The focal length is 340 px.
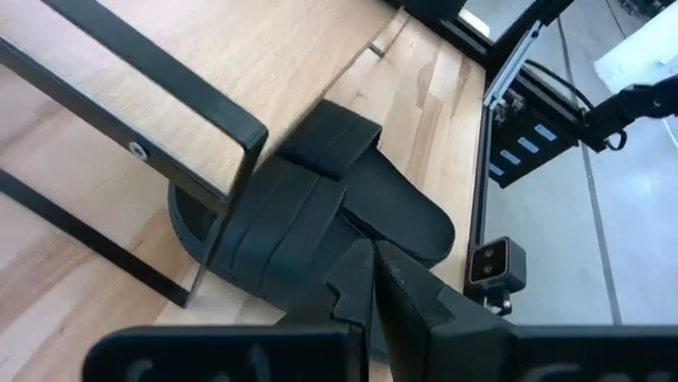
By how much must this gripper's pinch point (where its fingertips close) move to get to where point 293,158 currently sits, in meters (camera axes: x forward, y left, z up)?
(0.151, 0.046, 0.046)

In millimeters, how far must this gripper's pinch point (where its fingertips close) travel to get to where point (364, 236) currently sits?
183

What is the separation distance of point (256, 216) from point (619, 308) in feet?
7.49

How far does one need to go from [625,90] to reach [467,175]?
1.352 ft

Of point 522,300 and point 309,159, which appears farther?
point 522,300

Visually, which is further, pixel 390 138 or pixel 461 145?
pixel 461 145

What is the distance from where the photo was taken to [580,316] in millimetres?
1645

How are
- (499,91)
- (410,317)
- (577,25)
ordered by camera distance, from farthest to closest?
(577,25), (499,91), (410,317)

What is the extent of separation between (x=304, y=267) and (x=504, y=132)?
0.60 metres

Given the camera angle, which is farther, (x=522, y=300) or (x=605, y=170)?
(x=605, y=170)

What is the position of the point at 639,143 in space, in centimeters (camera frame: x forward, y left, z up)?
(311.3, -273.0, 46.6)

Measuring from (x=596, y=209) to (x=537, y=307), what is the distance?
1.09 m

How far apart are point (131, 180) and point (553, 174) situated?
2470mm

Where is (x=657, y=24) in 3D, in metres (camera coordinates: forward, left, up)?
(3.226, -2.988, 1.606)

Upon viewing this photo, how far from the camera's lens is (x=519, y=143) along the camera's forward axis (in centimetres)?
68.2

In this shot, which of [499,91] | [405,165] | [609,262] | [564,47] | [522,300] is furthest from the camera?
[564,47]

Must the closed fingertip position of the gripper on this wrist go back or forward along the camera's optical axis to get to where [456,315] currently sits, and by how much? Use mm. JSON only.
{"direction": "back", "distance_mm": 49}

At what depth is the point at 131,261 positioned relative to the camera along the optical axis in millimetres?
224

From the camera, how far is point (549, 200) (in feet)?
6.64

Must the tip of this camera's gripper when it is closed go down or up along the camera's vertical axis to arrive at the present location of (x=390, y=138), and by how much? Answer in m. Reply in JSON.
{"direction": "up", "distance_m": 0.085}

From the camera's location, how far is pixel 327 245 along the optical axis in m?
0.27

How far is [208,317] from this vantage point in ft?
0.75

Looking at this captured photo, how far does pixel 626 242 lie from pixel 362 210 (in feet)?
8.62

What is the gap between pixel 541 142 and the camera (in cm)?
66.4

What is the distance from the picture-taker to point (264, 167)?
0.25 meters

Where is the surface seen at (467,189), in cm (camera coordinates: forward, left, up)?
(42.4, -15.6, 0.6)

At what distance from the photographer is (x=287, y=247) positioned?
0.22 metres
